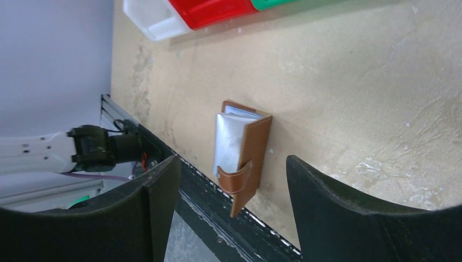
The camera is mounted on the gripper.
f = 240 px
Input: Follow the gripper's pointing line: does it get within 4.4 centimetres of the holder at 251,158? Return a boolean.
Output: False
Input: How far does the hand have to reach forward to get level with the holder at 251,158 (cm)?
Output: 6.7
